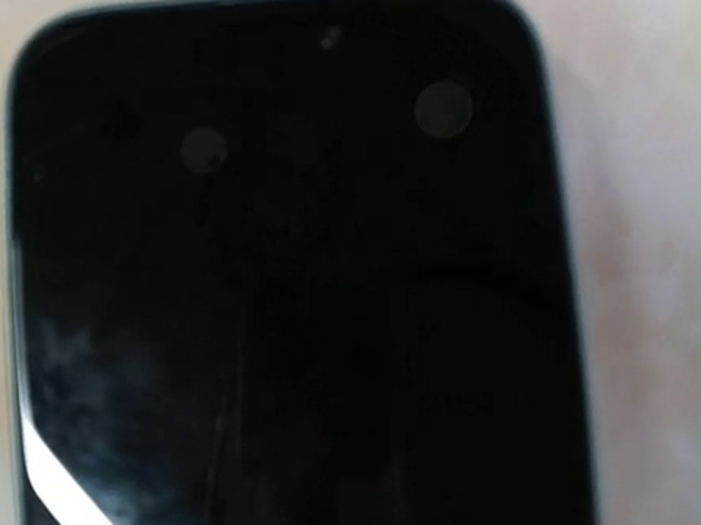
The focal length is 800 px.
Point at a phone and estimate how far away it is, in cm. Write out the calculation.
Pixel: (296, 346)
Opposite edges: (11, 299), (571, 271)
Apparent size = √((571 − 11)² + (299 − 271)²) = 561 px
Actual size ≈ 7.0 cm
Depth = focal length × actual size ÷ apparent size = 800 × 7.0 ÷ 561 = 10.0 cm
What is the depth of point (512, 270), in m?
0.095
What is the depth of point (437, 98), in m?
0.100
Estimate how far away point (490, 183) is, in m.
0.097
